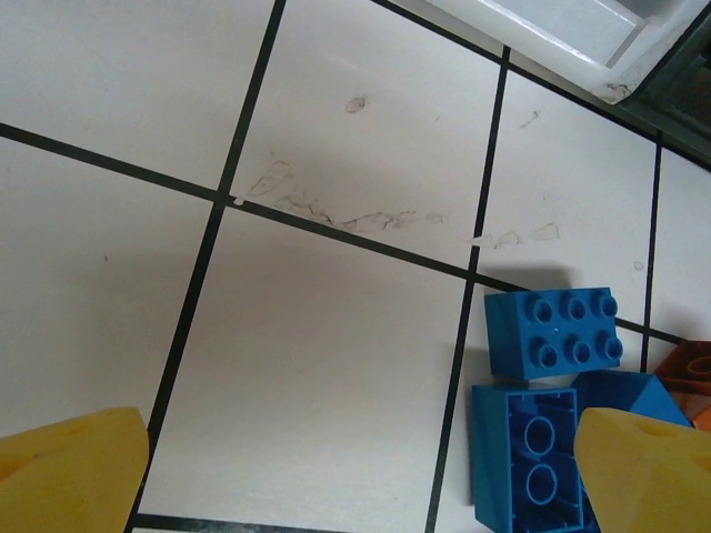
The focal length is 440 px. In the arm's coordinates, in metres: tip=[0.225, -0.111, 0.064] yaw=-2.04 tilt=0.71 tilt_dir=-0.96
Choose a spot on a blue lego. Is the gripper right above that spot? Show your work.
Blue lego: pixel (544, 332)
Going straight down, the gripper lands at: (294, 395)
Gap right in the picture ≈ 0.088 m
Gap up in the picture ≈ 0.021 m
Picture right, in the arm's axes = (cos(yaw), sin(yaw)) = (cos(-2.04), sin(-2.04)) = (-0.452, -0.892)
Picture up, in the arm's axes = (-sin(yaw), cos(yaw)) = (0.892, -0.452)
Move = gap right * picture right + gap up * picture up = 0.088 * (-0.452, -0.892) + 0.021 * (0.892, -0.452) = (-0.021, -0.088) m
New position = tip + move = (0.225, -0.111) + (-0.021, -0.088) = (0.204, -0.199) m
Distance to move = sqrt((-0.021)^2 + (-0.088)^2) = 0.090 m
Lined up (within 0.02 m)? 0.090 >= 0.02, so no
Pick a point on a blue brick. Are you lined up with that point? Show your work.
Blue brick: pixel (638, 393)
Going straight down, the gripper lands at: (294, 395)
Gap right in the picture ≈ 0.119 m
Gap up in the picture ≈ -0.001 m
Picture right, in the arm's axes = (cos(yaw), sin(yaw)) = (cos(-2.04), sin(-2.04)) = (-0.452, -0.892)
Picture up, in the arm's axes = (-sin(yaw), cos(yaw)) = (0.892, -0.452)
Move = gap right * picture right + gap up * picture up = 0.119 * (-0.452, -0.892) + (-0.001) * (0.892, -0.452) = (-0.055, -0.106) m
New position = tip + move = (0.225, -0.111) + (-0.055, -0.106) = (0.170, -0.217) m
Distance to move = sqrt((-0.055)^2 + (-0.106)^2) = 0.119 m
Lined up (within 0.02 m)? 0.119 >= 0.02, so no
